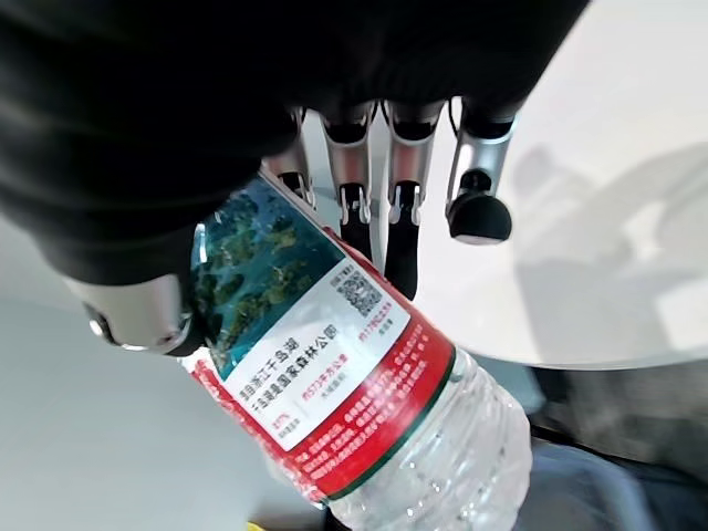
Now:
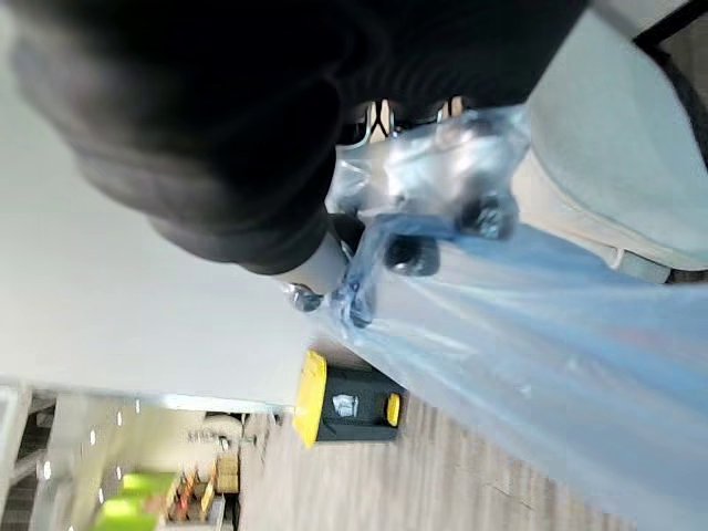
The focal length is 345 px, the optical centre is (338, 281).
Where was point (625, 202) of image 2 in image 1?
hidden
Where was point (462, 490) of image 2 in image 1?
out of view
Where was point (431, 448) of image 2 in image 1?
out of view
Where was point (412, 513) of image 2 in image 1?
out of view
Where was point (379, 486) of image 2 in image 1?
out of view
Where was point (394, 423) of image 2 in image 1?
out of view
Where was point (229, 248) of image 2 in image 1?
on the gripper
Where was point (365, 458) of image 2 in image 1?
out of view
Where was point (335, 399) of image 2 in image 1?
out of view
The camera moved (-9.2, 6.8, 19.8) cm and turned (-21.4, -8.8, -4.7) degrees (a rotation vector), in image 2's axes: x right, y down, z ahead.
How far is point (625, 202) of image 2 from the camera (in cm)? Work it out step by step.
Same point in image 1: hidden, so can't triangulate
Depth ~ 37.1 cm
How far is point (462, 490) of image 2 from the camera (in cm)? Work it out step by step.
Same point in image 1: out of view, so can't triangulate
Depth ~ 96.7 cm
